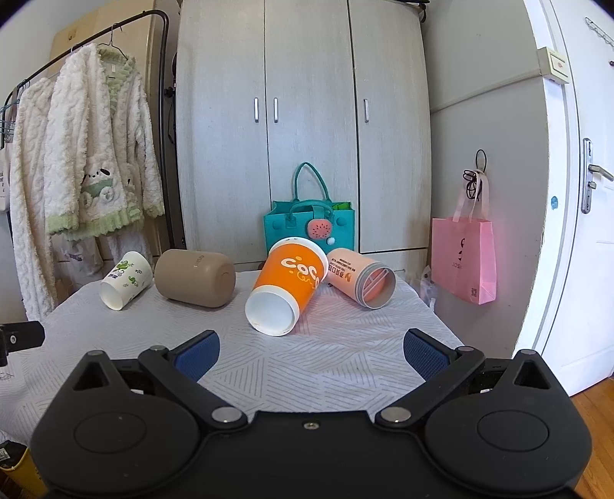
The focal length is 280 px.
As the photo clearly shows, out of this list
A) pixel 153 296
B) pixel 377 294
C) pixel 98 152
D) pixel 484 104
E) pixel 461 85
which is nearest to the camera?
pixel 377 294

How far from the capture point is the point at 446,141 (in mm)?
1012

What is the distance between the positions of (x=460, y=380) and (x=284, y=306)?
0.790ft

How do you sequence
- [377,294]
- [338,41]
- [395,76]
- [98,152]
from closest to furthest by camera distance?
[377,294] → [98,152] → [338,41] → [395,76]

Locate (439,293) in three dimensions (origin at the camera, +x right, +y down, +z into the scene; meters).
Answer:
(0.564, 0.112, 1.150)

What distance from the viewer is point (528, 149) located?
0.562 metres

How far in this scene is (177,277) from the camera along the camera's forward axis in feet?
1.171

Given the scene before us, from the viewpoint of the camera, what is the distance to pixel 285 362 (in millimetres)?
268

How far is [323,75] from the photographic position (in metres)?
0.925

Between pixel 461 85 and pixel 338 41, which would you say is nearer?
pixel 461 85

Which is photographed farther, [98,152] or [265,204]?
[265,204]

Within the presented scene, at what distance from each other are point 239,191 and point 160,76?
0.526 m

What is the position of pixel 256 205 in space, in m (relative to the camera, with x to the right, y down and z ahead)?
(-0.199, -0.236, 1.052)

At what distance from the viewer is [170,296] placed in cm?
37.9

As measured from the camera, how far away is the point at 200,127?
91.6 centimetres

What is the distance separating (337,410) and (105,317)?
35.2 cm

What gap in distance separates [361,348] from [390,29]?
129.9 centimetres

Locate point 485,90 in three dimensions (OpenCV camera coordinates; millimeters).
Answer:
(587, -594, 680)

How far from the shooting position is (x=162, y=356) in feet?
0.268

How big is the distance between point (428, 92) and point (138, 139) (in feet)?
3.997

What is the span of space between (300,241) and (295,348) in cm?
16.4

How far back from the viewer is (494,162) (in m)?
0.731

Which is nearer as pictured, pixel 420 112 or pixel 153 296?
pixel 153 296
